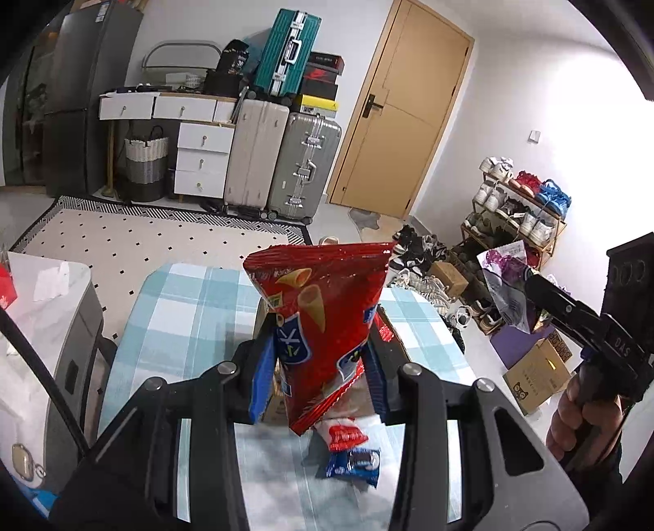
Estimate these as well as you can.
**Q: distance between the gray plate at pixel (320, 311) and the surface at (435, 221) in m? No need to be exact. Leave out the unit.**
Not found

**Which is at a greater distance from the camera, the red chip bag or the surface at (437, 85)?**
surface at (437, 85)

